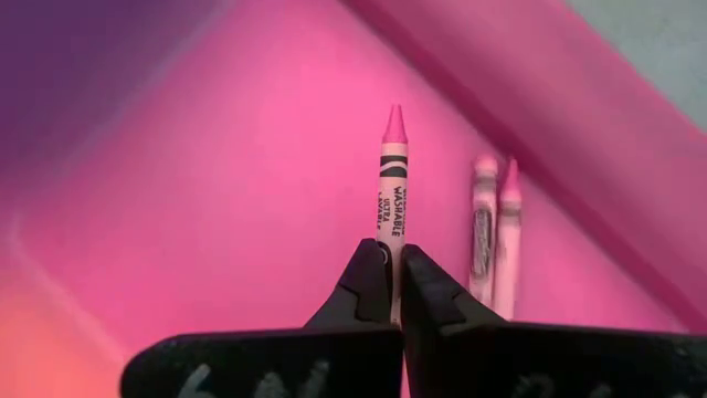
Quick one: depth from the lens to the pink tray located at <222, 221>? 5.8 inches
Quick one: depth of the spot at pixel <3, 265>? 5.8 inches
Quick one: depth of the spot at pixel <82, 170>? 5.9 inches
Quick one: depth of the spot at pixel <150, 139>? 5.9 inches
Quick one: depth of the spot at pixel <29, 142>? 5.8 inches
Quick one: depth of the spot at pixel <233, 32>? 5.9 inches
